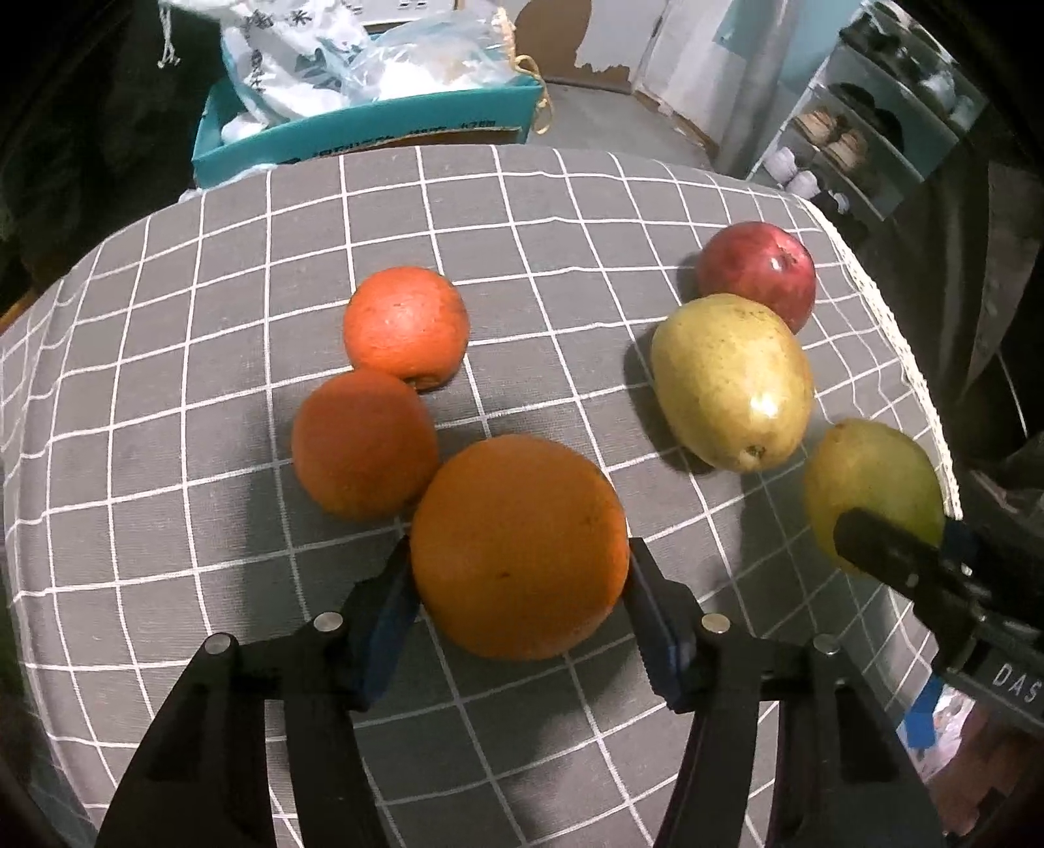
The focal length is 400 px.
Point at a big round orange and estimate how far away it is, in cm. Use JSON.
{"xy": [520, 554], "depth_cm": 8.3}
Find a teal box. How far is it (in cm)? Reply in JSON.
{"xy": [371, 124], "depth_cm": 25.5}
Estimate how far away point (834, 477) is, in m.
0.111
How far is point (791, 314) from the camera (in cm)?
15.6
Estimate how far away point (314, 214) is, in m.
0.154
